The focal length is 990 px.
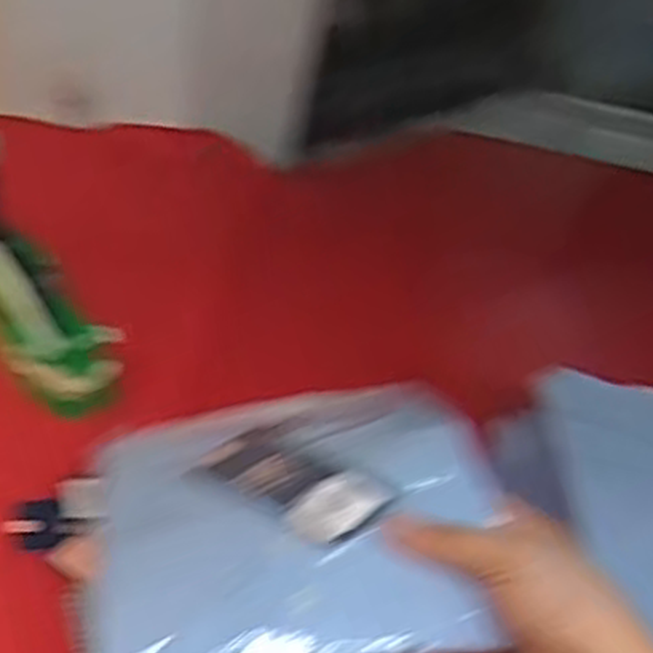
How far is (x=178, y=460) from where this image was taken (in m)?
0.582

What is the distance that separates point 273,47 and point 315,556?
64.6 cm

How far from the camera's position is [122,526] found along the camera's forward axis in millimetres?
542

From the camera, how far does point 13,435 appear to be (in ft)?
2.445

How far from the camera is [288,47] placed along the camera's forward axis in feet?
3.366

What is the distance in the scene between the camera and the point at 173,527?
0.530 metres

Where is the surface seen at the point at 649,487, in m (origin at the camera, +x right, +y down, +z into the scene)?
(0.202, 0.105, 0.645)

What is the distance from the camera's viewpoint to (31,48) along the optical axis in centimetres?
96.5

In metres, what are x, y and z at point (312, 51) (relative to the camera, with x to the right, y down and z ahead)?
(-0.020, -0.269, 1.071)

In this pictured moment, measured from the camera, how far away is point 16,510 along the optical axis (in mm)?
705

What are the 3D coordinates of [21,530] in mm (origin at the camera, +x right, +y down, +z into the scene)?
(-225, 149, 696)

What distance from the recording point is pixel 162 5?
93.1cm

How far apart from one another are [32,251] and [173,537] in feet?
1.063

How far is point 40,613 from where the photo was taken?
2.134 ft
